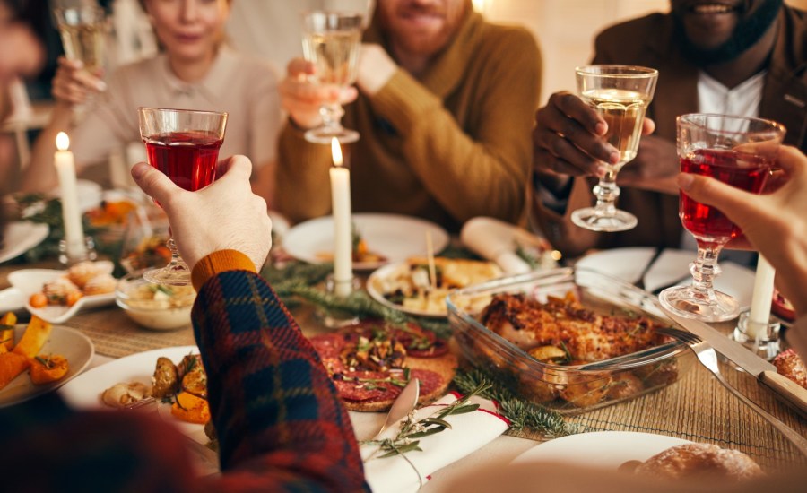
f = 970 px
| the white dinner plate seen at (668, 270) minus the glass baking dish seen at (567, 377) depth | 35.3 cm. |
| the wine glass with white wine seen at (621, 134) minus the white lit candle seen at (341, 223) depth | -16.7 cm. |
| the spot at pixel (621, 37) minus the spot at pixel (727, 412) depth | 58.6 cm. |
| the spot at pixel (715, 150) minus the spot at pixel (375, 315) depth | -27.7 cm. |
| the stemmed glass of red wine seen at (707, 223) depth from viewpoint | 87.7 cm. |
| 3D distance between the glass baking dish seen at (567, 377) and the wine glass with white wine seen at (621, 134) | 27.5 cm. |
